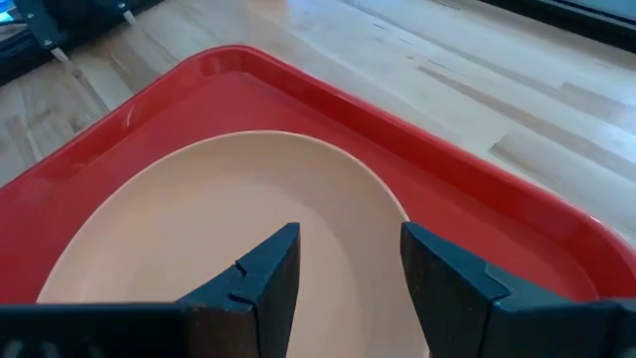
### Need to know the nearer one: the surface at (x=140, y=38) or the surface at (x=454, y=97).
the surface at (x=454, y=97)

### Need to know the nearer one: the surface at (x=334, y=111) or the surface at (x=334, y=25).
the surface at (x=334, y=111)

### Need to know the nearer one: the surface at (x=462, y=98) or the surface at (x=618, y=205).
the surface at (x=618, y=205)

